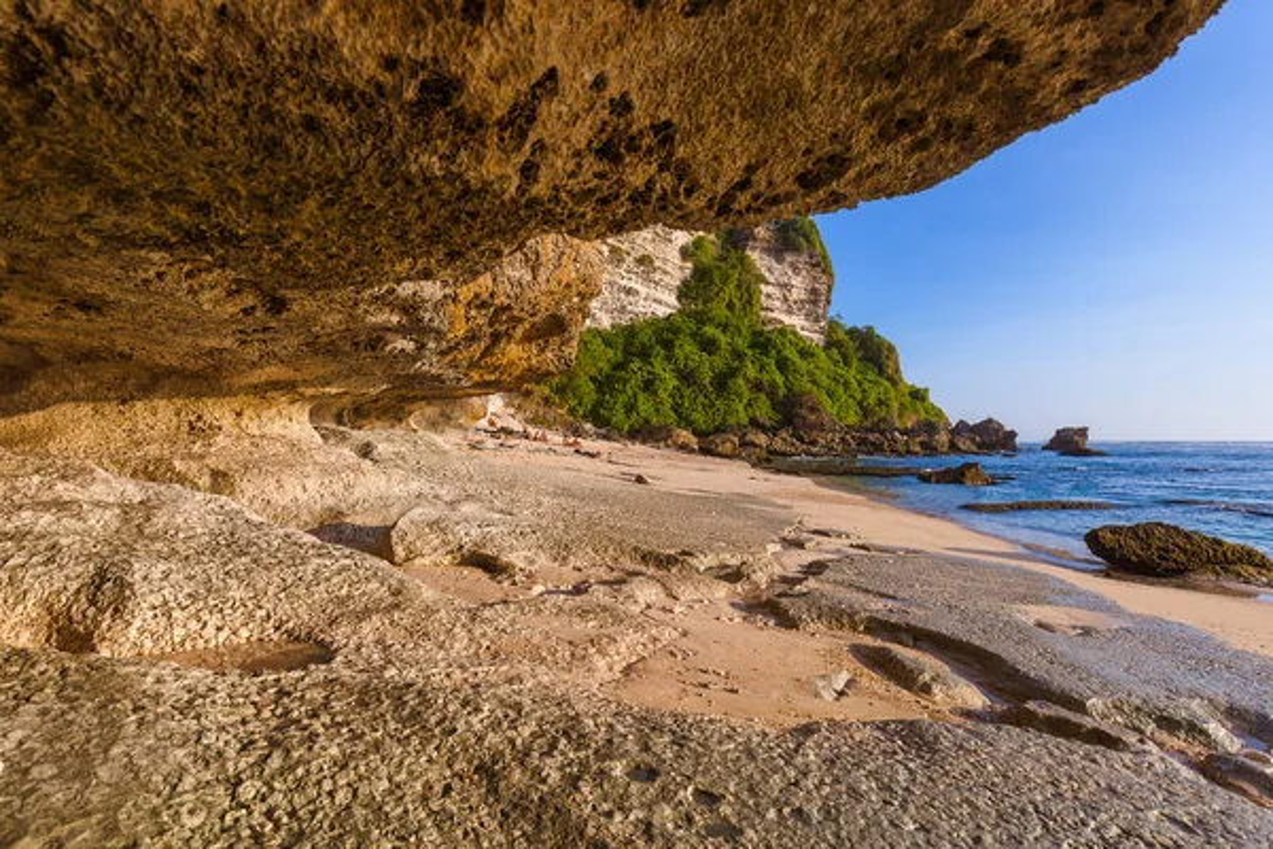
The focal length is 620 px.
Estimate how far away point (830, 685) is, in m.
3.256
